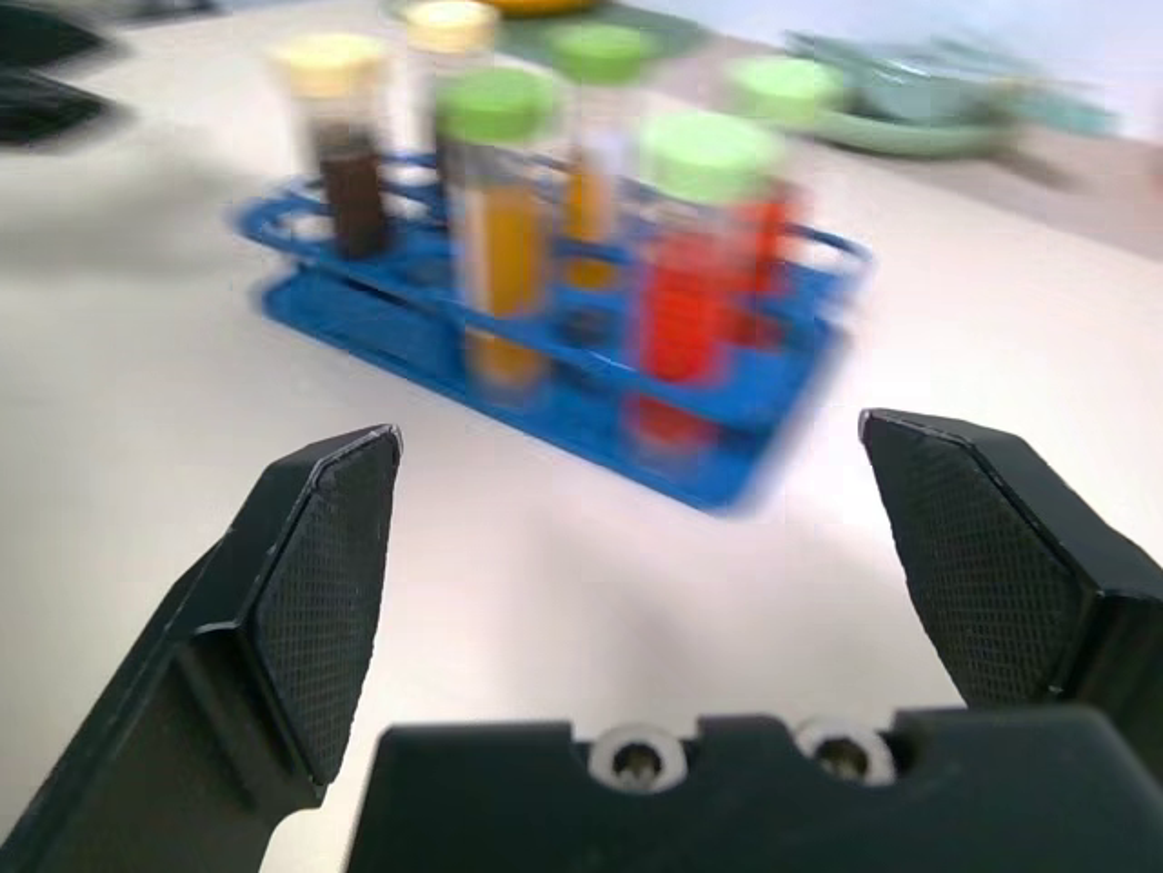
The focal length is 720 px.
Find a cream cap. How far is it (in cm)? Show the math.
Pixel: (320, 64)
Endpoints: (277, 65), (384, 65)
Apparent size = 384 - 277 = 107 px
True size: about 3.8 cm
Depth = focal length * true size / apparent size = 720 * 3.8 / 107 = 25.6 cm
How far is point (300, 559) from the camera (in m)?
0.071
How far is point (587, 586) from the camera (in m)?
0.216
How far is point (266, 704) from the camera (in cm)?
6.4
